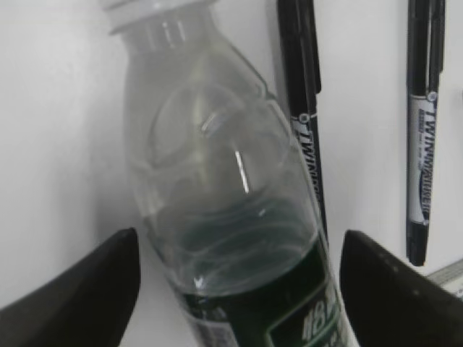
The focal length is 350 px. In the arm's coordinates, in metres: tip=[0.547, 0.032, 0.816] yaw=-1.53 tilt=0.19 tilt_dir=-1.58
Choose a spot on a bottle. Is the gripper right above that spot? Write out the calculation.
Bottle: at (179, 90)
Where the gripper would land: (239, 265)
Offset right in the image ≈ -0.016 m
Offset up in the image ≈ 0.052 m
Image right, in the arm's axes = (cos(yaw), sin(yaw)) = (cos(-1.53), sin(-1.53)) = (0.041, -0.999)
Image up, in the arm's axes = (-sin(yaw), cos(yaw)) = (0.999, 0.041)
Move = offset right × image right + offset up × image up = -0.016 × (0.041, -0.999) + 0.052 × (0.999, 0.041) = (0.051, 0.018) m
New position = tip + move = (0.547, 0.032) + (0.051, 0.018) = (0.598, 0.050) m
Length of the move = √(0.051² + 0.018²) = 0.054 m
Lined up (within 0.02 m)? 0.054 ≥ 0.02, so no
